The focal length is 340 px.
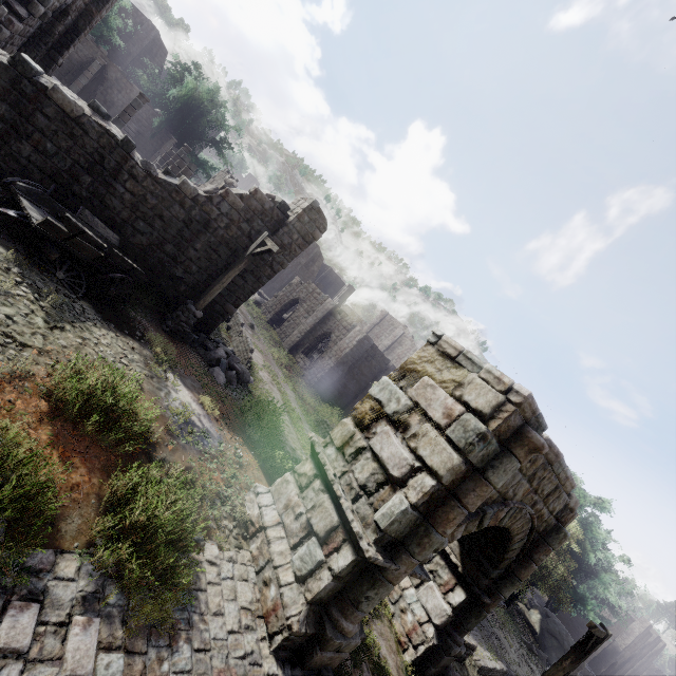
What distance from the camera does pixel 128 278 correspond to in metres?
9.35

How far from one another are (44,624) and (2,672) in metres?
0.48

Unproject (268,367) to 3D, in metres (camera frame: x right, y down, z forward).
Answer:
(-3.91, 1.64, 19.11)

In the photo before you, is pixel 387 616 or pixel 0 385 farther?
pixel 387 616

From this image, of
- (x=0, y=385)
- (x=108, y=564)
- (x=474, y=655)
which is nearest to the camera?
(x=108, y=564)

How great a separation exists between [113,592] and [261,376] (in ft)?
39.6

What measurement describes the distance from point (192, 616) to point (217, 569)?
965mm

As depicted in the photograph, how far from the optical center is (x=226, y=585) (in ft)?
19.2

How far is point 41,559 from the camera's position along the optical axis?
405 cm

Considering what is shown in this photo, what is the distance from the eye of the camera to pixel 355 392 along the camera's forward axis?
28.1 metres

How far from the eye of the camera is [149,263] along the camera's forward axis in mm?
11977

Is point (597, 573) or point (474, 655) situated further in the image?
point (597, 573)

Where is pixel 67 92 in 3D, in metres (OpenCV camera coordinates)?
(-7.45, -6.75, 9.30)

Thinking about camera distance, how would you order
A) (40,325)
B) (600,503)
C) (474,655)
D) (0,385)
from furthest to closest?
1. (600,503)
2. (474,655)
3. (40,325)
4. (0,385)

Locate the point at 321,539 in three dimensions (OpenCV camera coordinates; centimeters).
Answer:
(-31, 379, 636)

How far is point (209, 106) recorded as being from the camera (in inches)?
1391

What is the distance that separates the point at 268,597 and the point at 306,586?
0.74 meters

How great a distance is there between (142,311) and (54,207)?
139 inches

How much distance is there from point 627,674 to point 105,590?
302ft

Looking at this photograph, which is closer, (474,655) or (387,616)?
(387,616)

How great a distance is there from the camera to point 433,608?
9391 mm

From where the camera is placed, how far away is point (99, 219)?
1069cm

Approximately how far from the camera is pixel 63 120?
9.25 metres
